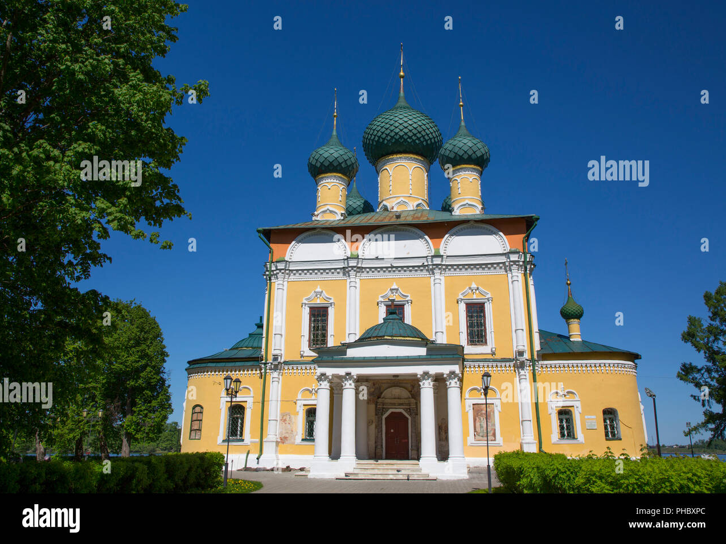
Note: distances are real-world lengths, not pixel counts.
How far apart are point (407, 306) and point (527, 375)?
5.67 m

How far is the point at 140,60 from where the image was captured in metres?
10.3

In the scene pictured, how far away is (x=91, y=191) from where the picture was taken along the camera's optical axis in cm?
902

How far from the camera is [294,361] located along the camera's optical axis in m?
22.1

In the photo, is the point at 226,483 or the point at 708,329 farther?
the point at 708,329

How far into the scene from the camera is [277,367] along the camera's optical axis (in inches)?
868

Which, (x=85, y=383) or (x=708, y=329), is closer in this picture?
(x=85, y=383)

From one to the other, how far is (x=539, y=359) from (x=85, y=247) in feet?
56.7

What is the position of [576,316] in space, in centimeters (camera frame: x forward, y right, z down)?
(2272, 955, 200)

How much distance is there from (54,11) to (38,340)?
5817 mm

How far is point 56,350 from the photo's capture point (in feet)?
30.8

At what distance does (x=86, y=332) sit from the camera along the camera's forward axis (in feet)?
31.5

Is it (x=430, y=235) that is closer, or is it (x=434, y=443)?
(x=434, y=443)

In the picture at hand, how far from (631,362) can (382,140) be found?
1597cm

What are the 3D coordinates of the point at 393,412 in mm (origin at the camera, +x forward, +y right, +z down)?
(20780, 1235, 5756)

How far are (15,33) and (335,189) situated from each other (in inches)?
751

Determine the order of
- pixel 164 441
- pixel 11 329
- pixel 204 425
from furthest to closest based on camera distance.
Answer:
pixel 164 441 > pixel 204 425 > pixel 11 329

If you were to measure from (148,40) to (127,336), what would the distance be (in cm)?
2511

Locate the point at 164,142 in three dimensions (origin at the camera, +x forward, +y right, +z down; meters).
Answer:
(9.73, -3.80, -2.48)

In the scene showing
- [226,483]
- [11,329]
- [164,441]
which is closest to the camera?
[11,329]

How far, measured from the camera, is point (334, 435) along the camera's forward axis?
786 inches

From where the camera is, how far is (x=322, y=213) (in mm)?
26972

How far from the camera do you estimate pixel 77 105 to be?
29.7 feet
